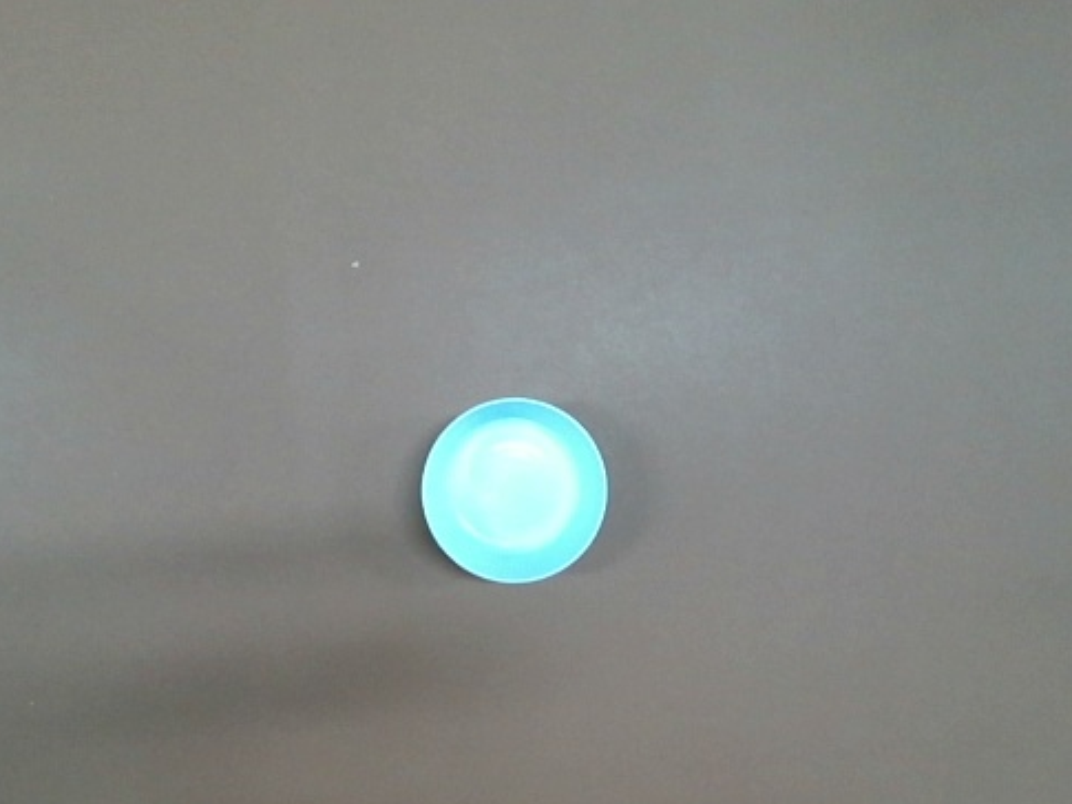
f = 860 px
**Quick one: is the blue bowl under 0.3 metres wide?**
yes

